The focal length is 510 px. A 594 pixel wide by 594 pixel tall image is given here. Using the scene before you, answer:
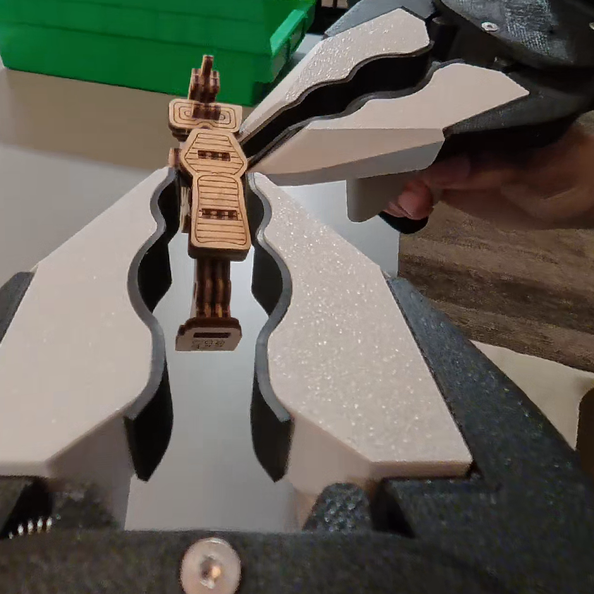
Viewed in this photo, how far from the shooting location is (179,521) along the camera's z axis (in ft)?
0.63

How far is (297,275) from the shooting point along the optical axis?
9.7 centimetres

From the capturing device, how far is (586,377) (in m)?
0.37

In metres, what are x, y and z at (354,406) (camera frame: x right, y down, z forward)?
(0.007, 0.015, 0.076)

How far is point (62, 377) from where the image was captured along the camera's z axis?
0.07 m

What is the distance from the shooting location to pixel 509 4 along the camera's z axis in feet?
0.66

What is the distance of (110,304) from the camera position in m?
0.09

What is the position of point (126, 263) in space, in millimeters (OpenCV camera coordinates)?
(-33, -7, 93)

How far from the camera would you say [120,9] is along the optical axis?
0.38 m

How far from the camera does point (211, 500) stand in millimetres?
198

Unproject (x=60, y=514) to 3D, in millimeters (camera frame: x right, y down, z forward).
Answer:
(-28, 25, 60)

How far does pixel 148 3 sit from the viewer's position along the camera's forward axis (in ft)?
1.24

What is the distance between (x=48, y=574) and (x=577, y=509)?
5.9 cm
